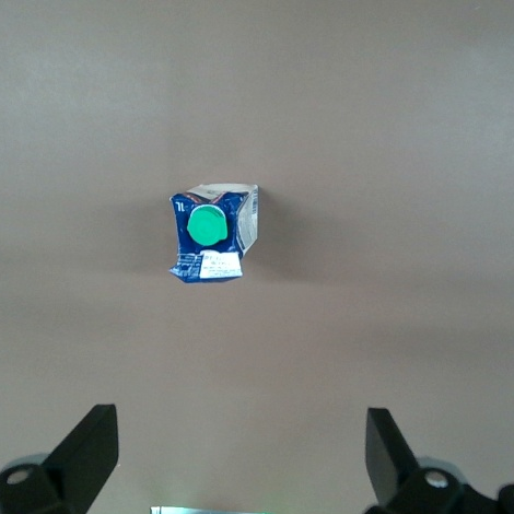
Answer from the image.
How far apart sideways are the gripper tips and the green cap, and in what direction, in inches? left 1.7 inches
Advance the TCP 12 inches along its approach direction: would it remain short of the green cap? no
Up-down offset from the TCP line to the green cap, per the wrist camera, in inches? up 2.7 inches
